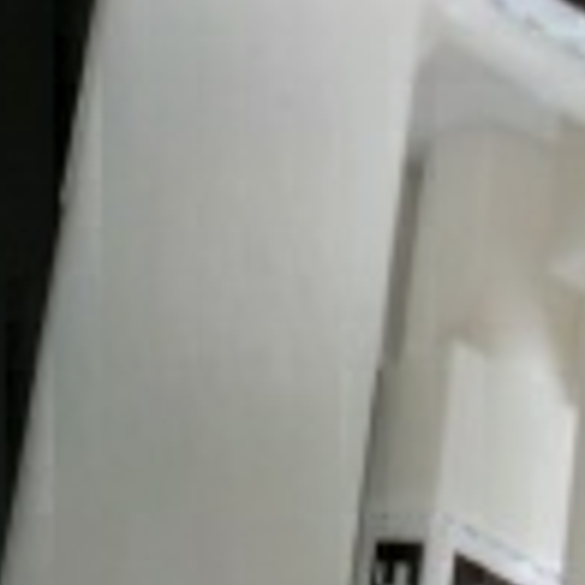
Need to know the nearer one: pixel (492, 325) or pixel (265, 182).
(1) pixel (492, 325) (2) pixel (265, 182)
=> (2) pixel (265, 182)
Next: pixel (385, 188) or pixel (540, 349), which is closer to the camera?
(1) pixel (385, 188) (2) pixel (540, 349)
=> (1) pixel (385, 188)
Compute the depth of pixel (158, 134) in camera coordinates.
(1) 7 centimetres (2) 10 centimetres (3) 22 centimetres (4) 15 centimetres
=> (2) 10 centimetres
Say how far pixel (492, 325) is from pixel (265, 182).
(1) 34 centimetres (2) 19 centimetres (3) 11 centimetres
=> (3) 11 centimetres
